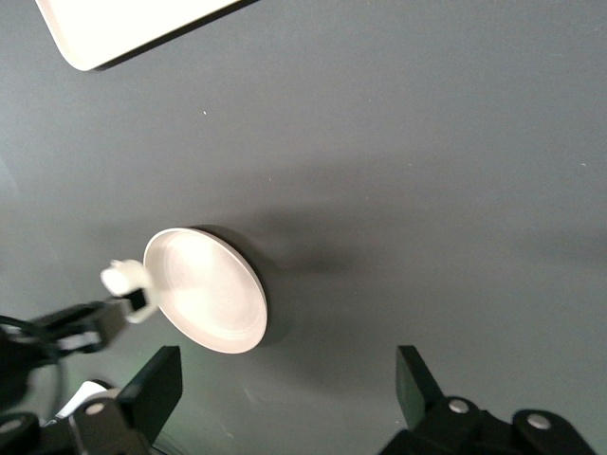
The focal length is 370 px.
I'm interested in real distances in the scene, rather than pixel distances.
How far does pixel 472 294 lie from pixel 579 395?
0.486 ft

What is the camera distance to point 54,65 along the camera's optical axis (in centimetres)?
44.9

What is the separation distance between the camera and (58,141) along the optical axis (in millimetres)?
507

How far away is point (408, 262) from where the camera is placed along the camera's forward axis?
1.224 ft

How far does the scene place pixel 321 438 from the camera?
1.850 feet

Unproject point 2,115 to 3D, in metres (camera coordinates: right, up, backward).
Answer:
(-0.443, 0.166, -0.530)

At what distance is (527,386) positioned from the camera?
381mm

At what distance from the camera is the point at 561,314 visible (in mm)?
334

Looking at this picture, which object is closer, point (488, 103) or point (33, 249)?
point (488, 103)

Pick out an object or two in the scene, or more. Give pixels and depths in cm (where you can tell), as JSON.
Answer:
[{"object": "plate", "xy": [204, 289], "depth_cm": 50.8}, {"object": "bun", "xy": [121, 276]}]

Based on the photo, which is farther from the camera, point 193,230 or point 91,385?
point 91,385

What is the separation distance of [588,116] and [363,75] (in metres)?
0.170

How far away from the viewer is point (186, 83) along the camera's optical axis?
38.5 centimetres

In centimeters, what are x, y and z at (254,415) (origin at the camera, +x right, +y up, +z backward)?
(-8.6, -31.3, -61.0)

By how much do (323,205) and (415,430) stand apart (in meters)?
0.303

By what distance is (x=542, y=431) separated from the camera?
3.57 inches

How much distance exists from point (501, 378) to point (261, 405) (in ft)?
1.204

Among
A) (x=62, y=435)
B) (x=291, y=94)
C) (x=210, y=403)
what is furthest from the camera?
(x=210, y=403)
